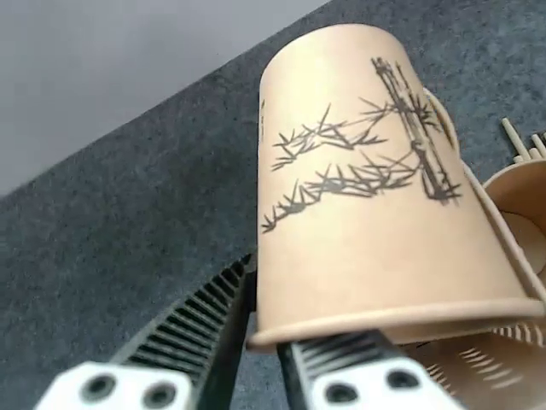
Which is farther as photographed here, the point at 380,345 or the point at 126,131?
the point at 126,131

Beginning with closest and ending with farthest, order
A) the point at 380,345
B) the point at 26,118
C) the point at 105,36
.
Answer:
the point at 380,345 → the point at 105,36 → the point at 26,118

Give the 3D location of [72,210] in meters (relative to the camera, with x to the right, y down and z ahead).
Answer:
(-0.206, 0.005, 0.400)

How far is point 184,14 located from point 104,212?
0.666 feet

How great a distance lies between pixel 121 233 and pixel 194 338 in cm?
31.5

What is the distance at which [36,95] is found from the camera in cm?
34.9

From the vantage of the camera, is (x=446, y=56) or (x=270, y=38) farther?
(x=270, y=38)

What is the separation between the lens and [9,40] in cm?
29.3

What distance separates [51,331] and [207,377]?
1.200 feet

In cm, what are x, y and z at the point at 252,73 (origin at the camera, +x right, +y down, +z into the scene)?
(-2.0, -12.8, 37.5)

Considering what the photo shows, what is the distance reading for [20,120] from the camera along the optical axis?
36.8 cm

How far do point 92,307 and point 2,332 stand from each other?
0.111 m

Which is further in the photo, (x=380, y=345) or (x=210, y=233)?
(x=210, y=233)

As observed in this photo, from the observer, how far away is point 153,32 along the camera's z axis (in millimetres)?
338

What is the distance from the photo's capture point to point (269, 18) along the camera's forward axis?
1.203 ft

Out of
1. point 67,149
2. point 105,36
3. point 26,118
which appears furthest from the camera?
point 67,149

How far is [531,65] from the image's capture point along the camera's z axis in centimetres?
30.4

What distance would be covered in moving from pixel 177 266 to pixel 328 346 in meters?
0.287

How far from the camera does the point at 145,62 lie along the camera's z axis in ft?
1.194

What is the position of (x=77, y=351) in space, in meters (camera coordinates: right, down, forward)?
(-0.183, 0.136, 0.362)

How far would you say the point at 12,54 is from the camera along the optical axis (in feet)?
1.000

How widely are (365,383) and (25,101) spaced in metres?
0.390

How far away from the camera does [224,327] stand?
0.097m
